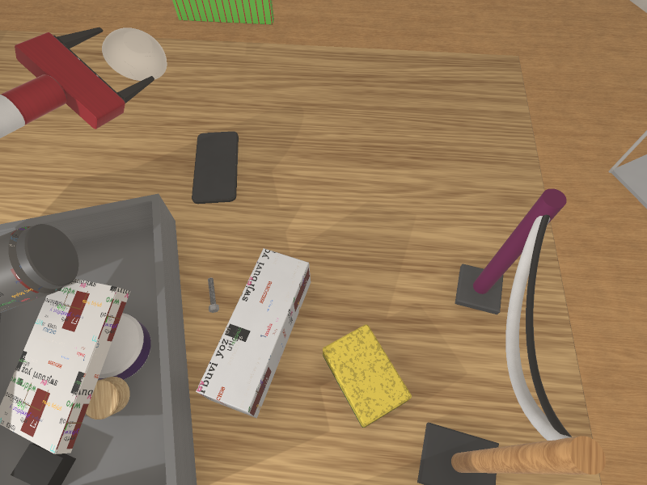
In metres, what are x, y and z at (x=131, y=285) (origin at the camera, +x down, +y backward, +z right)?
(0.063, -0.616, -0.280)

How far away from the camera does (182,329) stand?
22.76 inches

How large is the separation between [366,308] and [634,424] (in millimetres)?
1248

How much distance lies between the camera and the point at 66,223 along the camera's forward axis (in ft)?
1.97

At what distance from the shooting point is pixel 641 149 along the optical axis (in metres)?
1.84

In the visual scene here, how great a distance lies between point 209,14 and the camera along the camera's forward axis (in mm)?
2247

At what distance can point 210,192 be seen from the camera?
68.7 cm

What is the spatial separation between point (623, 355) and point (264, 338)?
56.34 inches

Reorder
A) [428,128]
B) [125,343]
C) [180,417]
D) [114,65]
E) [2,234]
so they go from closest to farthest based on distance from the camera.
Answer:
[180,417]
[125,343]
[2,234]
[114,65]
[428,128]

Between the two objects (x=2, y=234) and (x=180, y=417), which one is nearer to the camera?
(x=180, y=417)

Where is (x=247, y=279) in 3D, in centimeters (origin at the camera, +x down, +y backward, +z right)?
(5.4, -62.2, -11.3)

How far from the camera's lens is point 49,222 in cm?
59.0

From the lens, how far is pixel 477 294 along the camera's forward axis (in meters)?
0.59

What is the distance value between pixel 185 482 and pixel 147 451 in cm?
8.2

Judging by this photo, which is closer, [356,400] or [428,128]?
[356,400]

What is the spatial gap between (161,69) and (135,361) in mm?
471

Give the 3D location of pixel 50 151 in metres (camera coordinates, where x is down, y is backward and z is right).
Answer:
(-0.160, -0.742, -0.479)

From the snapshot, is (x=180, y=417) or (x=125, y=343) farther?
(x=125, y=343)

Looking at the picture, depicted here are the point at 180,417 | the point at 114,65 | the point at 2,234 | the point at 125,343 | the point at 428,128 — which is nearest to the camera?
the point at 180,417

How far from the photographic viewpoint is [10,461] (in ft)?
1.67

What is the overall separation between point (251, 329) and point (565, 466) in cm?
35.2

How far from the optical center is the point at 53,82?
1.899 ft

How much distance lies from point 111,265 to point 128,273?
33 mm
